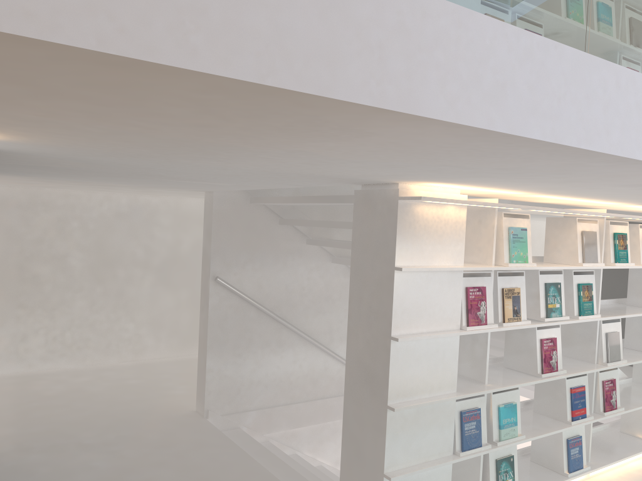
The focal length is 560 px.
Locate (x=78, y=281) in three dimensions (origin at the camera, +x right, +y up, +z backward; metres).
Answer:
(-2.50, -0.42, -5.71)

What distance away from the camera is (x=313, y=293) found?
5004 mm

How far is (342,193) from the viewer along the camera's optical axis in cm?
509

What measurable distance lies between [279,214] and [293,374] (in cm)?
144

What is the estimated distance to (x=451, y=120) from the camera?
3.48 feet

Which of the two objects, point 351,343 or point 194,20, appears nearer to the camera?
point 194,20

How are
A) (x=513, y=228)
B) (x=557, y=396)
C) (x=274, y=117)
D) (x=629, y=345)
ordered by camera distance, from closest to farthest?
1. (x=274, y=117)
2. (x=513, y=228)
3. (x=557, y=396)
4. (x=629, y=345)

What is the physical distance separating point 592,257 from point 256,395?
2.85 metres

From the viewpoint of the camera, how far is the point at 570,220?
3.48m

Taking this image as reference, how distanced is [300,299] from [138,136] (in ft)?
11.7

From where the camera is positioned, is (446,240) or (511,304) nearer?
(446,240)

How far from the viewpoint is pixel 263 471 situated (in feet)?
11.8

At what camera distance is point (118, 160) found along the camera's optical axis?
7.16 ft

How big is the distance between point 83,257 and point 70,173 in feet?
9.60

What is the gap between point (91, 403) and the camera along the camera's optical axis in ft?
15.4

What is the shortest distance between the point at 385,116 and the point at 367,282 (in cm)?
179

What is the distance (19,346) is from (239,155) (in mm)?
4730

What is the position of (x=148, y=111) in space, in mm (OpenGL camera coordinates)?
(-342, 256, -1100)

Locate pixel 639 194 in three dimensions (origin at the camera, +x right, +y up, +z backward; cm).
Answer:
(150, 22, -262)

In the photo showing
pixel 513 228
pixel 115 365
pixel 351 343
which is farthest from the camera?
pixel 115 365

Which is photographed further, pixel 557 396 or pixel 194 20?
pixel 557 396

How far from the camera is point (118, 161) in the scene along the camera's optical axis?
7.34 feet

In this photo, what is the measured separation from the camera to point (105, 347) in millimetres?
5904
